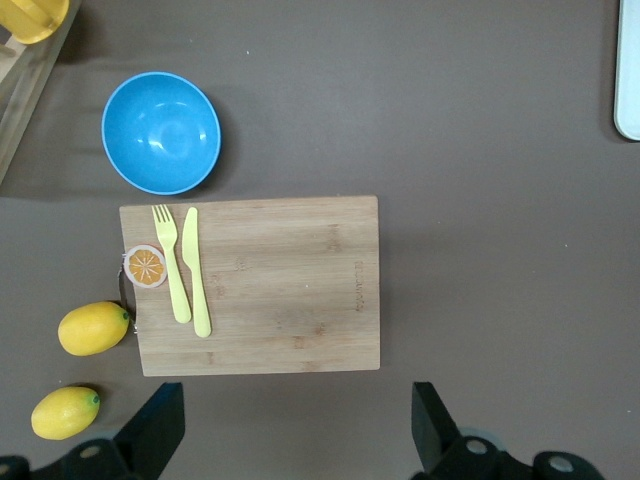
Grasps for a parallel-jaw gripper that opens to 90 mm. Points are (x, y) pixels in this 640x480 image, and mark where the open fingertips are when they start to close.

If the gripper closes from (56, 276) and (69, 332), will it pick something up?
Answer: No

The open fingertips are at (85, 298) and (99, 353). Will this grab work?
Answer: Yes

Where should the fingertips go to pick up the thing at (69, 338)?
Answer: [[76, 298], [118, 351]]

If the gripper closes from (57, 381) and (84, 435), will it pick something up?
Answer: Yes

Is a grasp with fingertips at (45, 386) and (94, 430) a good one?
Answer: Yes

